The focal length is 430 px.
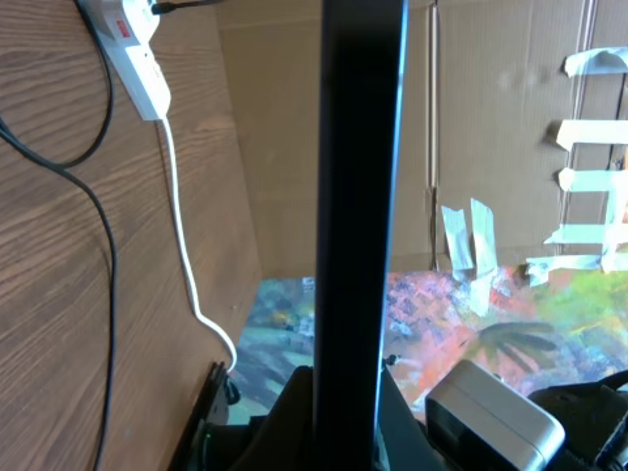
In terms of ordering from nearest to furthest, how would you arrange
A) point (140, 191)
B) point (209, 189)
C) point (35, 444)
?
1. point (35, 444)
2. point (140, 191)
3. point (209, 189)

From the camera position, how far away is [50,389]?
0.356 meters

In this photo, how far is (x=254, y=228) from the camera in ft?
3.449

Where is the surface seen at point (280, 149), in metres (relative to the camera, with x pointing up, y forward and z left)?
(0.196, 0.978, 0.076)

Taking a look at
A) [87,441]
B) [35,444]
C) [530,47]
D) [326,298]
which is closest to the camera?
[326,298]

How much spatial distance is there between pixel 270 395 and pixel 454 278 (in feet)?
2.125

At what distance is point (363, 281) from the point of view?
0.061 m

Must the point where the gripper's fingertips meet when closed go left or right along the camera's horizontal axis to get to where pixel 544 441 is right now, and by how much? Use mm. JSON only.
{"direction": "right", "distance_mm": 75}

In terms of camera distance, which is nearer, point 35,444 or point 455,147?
point 35,444

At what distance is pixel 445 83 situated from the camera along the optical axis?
0.886 m

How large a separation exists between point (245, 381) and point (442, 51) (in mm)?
1012

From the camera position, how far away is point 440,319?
1.146 meters

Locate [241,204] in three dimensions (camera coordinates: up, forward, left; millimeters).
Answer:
(69, 960, 162)

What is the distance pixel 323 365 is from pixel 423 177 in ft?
3.135

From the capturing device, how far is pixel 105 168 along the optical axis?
17.91 inches

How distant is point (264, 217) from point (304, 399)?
98.1 centimetres

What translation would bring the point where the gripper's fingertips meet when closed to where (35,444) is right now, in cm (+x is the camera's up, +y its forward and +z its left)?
(-13.0, 24.1, 22.0)

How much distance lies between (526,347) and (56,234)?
1.179 meters

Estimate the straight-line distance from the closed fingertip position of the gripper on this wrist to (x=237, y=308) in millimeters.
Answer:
801

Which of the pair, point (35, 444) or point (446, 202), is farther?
point (446, 202)

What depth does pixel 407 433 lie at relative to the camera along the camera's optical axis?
66mm

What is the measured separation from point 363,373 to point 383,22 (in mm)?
48

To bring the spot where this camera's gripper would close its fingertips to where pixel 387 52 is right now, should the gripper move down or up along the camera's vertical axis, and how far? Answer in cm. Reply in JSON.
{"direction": "up", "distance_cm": 5.6}

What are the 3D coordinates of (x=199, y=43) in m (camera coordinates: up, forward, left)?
(0.344, 0.765, 0.205)

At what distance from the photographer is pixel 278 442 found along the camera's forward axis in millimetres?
63

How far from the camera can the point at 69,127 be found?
1.322 ft

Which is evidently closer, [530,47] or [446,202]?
[530,47]
